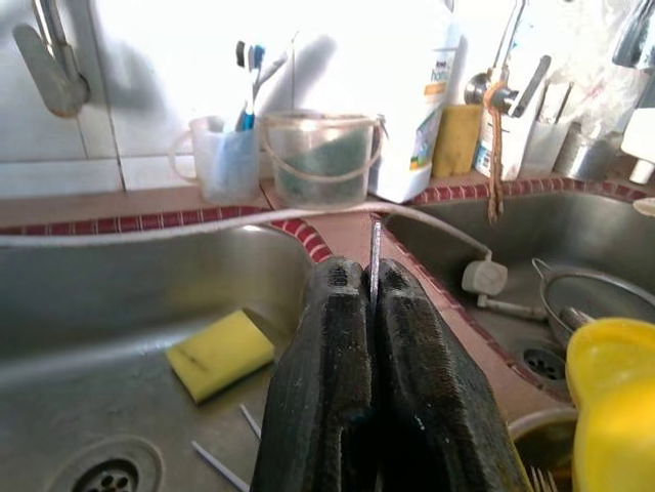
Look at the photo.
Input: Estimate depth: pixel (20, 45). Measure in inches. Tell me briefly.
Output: The camera sees pixel (20, 45) at a depth of 11.9 inches.
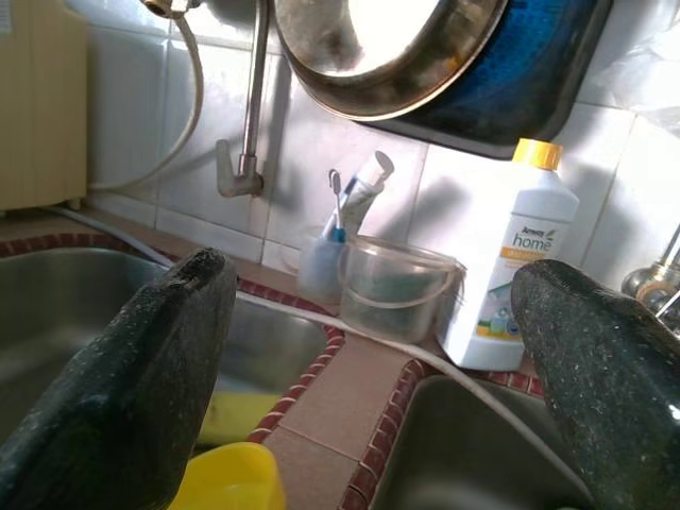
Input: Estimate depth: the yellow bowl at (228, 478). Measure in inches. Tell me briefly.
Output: The camera sees the yellow bowl at (228, 478) at a depth of 6.3 inches.
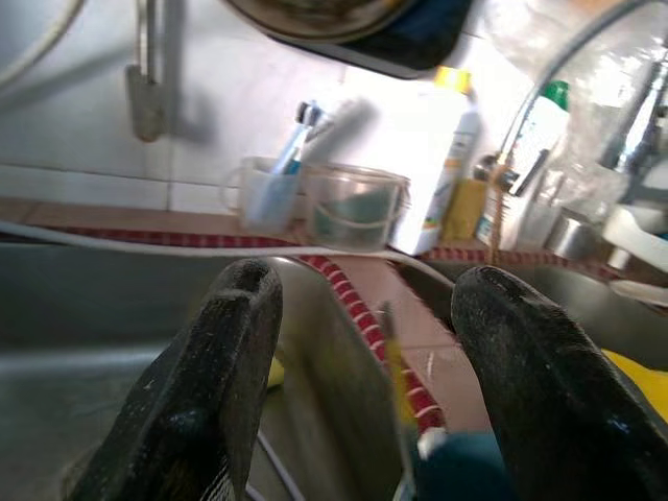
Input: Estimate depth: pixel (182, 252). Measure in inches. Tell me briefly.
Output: The camera sees pixel (182, 252) at a depth of 17.1 inches.
